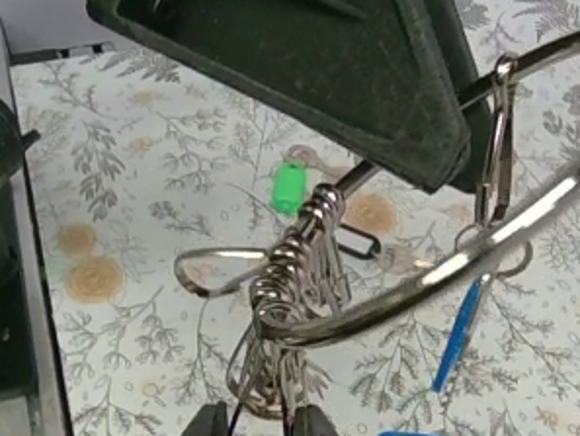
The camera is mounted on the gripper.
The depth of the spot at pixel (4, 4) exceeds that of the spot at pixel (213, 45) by 53.8 cm.
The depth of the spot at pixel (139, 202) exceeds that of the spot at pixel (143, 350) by 9.0 cm.
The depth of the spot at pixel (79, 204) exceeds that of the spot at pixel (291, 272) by 40.8 cm.
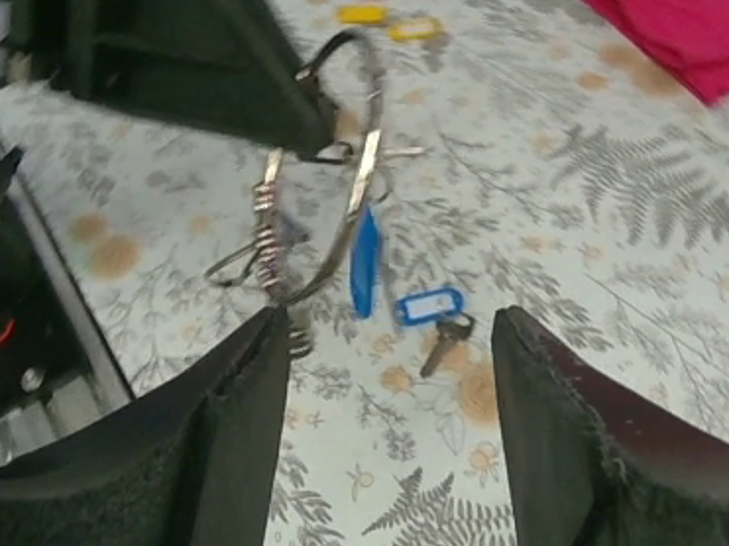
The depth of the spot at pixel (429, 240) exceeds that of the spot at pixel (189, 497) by 46.6 cm.
